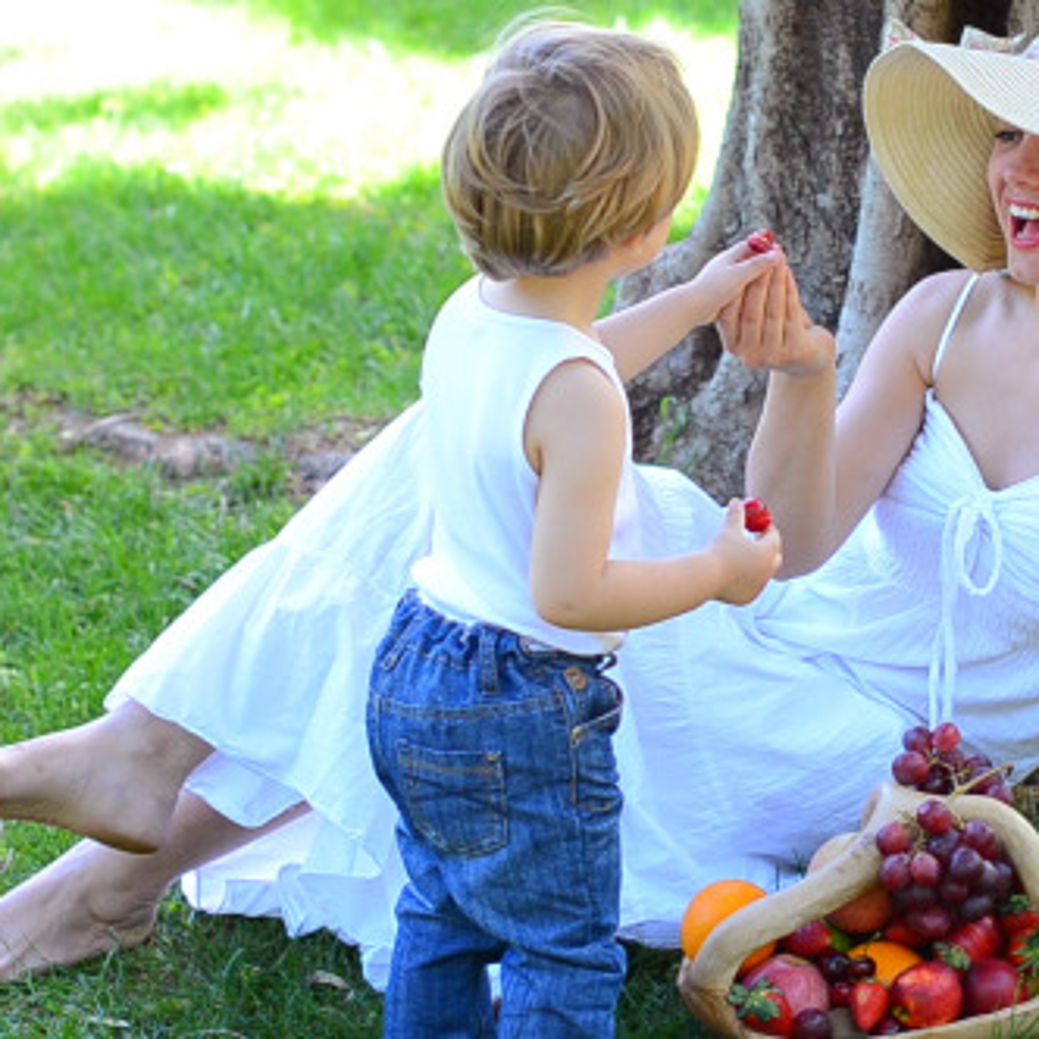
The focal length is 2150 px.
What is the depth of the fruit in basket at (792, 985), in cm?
274.8
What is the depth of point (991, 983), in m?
2.75
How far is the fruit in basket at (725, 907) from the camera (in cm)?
289.6
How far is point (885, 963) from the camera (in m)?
2.80
